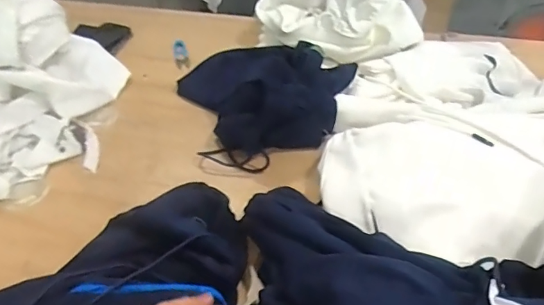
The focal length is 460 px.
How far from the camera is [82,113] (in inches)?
31.05

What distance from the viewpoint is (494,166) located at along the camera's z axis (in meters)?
0.524

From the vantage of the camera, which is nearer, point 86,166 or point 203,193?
point 203,193

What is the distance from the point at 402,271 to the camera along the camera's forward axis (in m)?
0.425

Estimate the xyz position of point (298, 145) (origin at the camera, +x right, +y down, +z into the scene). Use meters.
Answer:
(0.041, -0.011, 0.710)

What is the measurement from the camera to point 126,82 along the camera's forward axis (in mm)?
892

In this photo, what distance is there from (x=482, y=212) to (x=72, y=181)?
0.557 meters

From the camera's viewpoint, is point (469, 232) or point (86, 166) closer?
point (469, 232)

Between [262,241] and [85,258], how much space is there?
8.45 inches

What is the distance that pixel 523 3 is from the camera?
2.159 metres

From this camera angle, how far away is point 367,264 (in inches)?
16.97

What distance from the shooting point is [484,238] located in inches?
19.33

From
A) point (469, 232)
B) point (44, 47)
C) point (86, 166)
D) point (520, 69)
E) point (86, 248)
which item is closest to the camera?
point (469, 232)

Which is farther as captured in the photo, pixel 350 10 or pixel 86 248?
pixel 350 10

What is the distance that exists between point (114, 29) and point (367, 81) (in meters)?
0.611

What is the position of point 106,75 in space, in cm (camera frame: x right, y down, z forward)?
(-31.9, -14.9, 88.2)

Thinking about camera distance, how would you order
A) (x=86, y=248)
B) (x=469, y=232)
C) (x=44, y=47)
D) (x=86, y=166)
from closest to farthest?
1. (x=469, y=232)
2. (x=86, y=248)
3. (x=86, y=166)
4. (x=44, y=47)

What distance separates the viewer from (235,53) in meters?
0.904

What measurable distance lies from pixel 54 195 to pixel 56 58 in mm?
316

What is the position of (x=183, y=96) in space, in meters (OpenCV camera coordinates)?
(-0.164, -0.103, 0.841)

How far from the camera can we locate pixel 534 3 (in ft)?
7.010

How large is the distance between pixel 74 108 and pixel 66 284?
40.2 cm

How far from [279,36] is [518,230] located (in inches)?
23.89
